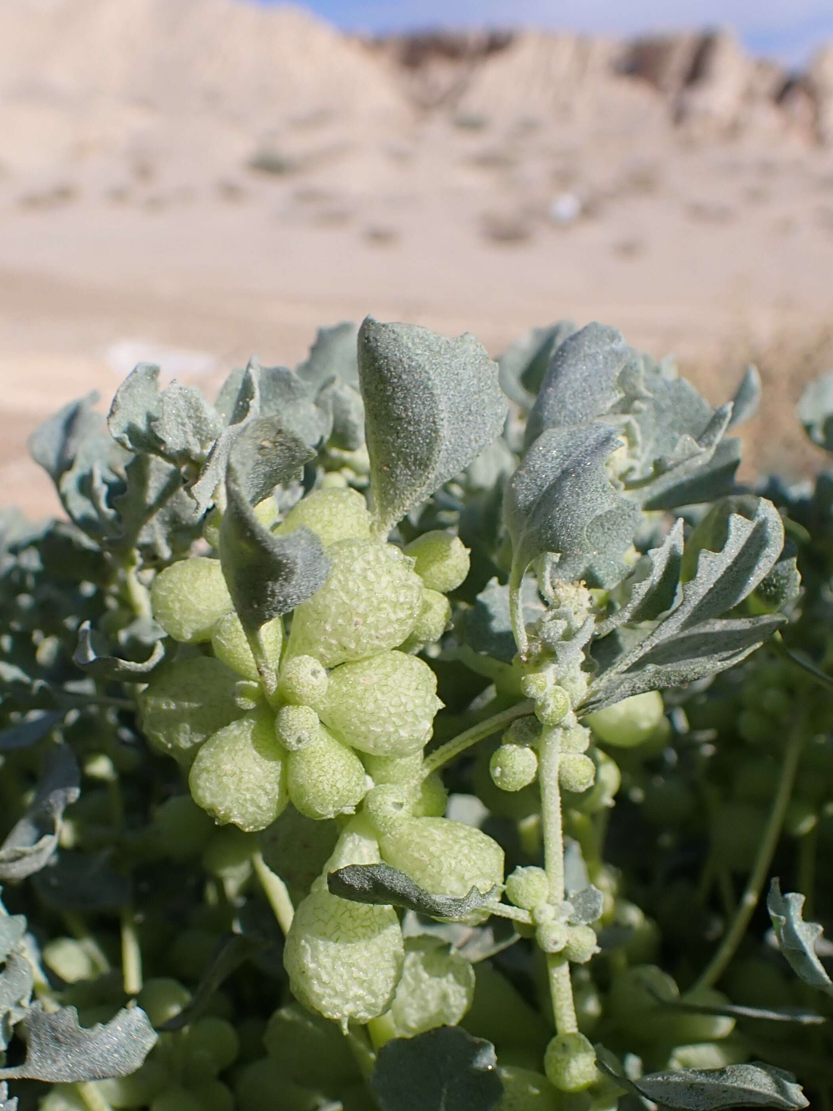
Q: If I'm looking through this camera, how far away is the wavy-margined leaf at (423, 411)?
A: 12.4 centimeters
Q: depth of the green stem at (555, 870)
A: 11.9 centimeters
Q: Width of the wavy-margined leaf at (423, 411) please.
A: 1.0 centimeters
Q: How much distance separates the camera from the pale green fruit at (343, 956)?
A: 11.8 centimeters
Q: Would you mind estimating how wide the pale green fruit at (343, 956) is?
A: 0.9 centimeters
